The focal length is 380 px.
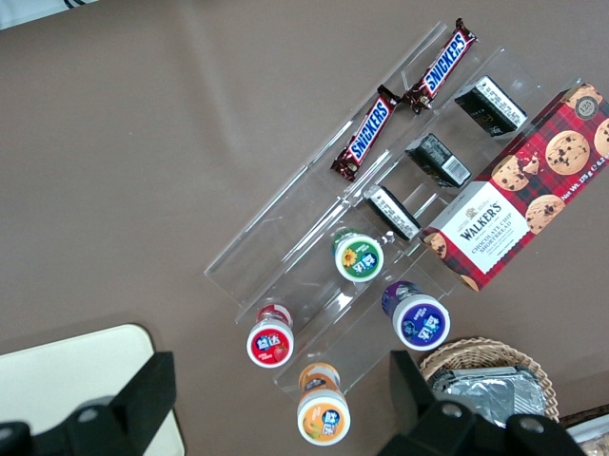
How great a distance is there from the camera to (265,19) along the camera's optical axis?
1.813 ft

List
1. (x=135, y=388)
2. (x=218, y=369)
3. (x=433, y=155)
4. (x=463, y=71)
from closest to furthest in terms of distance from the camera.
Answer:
(x=135, y=388), (x=433, y=155), (x=463, y=71), (x=218, y=369)

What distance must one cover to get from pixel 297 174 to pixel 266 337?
0.26 metres

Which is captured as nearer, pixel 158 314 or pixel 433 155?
pixel 433 155

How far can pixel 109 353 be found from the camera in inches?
23.22

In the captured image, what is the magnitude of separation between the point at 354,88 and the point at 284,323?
35.6 cm

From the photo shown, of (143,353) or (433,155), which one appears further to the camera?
(143,353)

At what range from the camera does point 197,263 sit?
0.58 meters

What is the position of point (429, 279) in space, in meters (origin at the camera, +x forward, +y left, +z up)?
(0.554, -0.175, -0.080)

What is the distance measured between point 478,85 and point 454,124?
0.450ft

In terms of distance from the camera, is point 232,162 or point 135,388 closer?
point 135,388

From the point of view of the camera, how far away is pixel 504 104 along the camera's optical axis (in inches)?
16.89

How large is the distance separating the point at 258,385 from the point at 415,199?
38.1cm

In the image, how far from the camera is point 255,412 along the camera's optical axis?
0.60m

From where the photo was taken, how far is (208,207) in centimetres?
57.4

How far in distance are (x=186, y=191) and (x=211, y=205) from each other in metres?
0.04

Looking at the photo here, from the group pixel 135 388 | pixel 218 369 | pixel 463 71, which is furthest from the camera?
pixel 218 369

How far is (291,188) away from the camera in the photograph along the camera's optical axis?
57.4cm

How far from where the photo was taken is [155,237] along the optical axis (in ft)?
1.89

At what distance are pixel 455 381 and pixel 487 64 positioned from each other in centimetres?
46.6

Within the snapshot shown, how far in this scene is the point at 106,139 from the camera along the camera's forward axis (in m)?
0.56

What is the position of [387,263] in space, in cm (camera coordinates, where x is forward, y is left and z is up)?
(53.4, -10.9, -5.4)

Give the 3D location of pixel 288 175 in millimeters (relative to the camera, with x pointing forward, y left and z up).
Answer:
(573, 33, 76)
